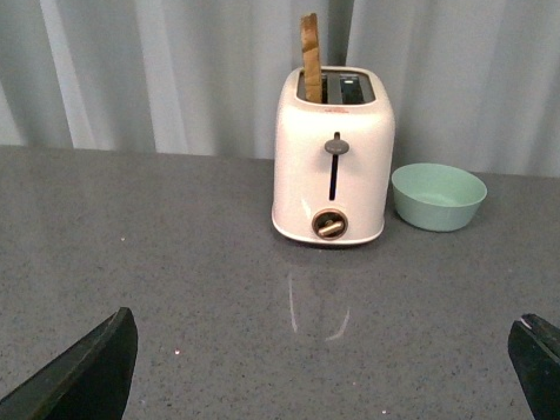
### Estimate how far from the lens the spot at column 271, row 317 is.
Approx. 17.9 in

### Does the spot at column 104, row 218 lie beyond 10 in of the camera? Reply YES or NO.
YES

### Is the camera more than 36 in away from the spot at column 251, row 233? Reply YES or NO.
NO

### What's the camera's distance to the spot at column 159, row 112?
Approx. 30.0 in

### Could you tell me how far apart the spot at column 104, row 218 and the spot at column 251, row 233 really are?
Approx. 7.8 in

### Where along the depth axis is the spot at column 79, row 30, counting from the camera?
Approx. 27.6 in

